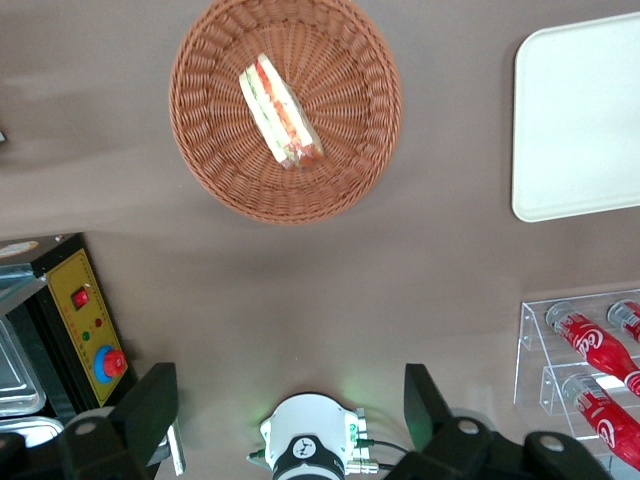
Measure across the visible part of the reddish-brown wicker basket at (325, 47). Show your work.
Physical size ≈ 28.9 cm
Opposite edges: (171, 112), (400, 112)
Size in the image = 400 - 171 = 229 px
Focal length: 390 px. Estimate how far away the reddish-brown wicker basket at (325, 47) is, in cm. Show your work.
Depth = focal length * physical size / size in the image = 390 * 28.9 / 229 = 49.2 cm
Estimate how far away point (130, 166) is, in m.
0.565
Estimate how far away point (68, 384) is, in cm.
53.5
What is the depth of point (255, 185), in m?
0.563
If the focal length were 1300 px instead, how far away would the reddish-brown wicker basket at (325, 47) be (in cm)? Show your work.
Depth = focal length * physical size / size in the image = 1300 * 28.9 / 229 = 164.1 cm
